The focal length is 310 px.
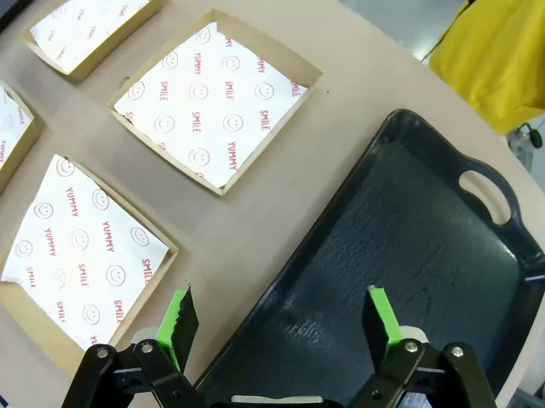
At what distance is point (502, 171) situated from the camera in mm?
306

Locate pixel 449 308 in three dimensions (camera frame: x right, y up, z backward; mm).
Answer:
(175, -97, -261)

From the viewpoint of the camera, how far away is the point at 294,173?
0.268 m

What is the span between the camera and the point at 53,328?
0.700ft

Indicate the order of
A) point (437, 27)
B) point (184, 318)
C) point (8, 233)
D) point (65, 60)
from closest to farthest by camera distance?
1. point (184, 318)
2. point (8, 233)
3. point (65, 60)
4. point (437, 27)

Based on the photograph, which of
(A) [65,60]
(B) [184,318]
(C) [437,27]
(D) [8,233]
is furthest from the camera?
(C) [437,27]

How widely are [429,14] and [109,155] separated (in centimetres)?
152.3

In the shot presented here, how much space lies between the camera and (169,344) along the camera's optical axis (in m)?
0.093

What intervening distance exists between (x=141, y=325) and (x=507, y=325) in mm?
387

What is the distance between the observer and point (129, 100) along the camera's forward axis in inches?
9.85

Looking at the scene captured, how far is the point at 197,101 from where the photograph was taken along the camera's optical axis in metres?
0.267

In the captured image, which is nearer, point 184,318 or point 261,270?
point 184,318

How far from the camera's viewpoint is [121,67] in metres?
0.263

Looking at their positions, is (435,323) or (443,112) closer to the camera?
(435,323)

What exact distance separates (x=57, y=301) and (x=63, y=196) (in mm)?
95

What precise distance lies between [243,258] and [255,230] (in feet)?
0.083

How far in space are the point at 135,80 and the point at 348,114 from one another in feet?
0.677

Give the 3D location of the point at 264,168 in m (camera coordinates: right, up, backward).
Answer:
(-0.008, 0.037, -0.265)

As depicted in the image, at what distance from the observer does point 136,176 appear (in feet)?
0.817

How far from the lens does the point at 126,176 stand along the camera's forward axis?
0.812ft

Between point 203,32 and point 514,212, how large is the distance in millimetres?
381

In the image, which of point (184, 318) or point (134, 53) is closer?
point (184, 318)

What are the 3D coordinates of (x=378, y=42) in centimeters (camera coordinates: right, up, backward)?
(12.3, 19.8, -30.9)
